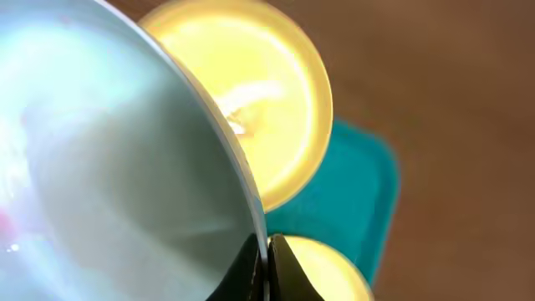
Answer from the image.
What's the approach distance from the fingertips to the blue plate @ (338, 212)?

about 0.153m

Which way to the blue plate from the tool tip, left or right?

right

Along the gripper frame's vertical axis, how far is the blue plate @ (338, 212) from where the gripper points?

down: 0.102m

